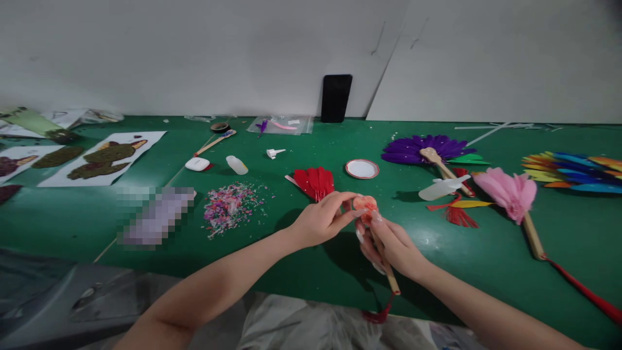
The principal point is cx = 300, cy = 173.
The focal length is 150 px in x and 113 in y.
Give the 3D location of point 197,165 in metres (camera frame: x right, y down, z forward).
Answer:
(-0.266, -0.028, 0.397)

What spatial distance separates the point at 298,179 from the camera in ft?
1.103

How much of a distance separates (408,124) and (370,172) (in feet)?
0.996

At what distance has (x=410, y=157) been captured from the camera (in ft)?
1.209

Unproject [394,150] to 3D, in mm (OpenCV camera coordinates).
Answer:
(241, -78, 394)

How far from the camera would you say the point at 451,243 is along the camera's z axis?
0.252 meters

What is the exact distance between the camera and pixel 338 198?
20.7 centimetres

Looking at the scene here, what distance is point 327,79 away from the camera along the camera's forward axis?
16.14 inches

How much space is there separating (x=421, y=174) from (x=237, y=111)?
2.048ft

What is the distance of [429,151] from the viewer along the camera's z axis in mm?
356

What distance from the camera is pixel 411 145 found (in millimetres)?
384

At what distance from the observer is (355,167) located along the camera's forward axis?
36.2cm

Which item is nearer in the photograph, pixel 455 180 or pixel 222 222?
pixel 455 180

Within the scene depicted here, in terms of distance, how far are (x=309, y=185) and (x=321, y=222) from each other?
125 millimetres

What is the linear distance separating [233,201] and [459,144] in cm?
55.5

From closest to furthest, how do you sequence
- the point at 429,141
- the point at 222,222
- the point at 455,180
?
the point at 455,180 < the point at 222,222 < the point at 429,141

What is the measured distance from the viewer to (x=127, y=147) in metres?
0.496

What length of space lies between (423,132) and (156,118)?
0.966 meters

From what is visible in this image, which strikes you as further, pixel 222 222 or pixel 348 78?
pixel 348 78

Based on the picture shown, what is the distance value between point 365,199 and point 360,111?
1.453 ft

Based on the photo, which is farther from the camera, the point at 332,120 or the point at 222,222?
the point at 332,120

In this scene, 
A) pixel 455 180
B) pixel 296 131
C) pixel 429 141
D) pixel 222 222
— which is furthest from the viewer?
pixel 296 131

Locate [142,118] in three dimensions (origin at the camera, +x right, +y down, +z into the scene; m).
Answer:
(-0.645, -0.299, 0.627)
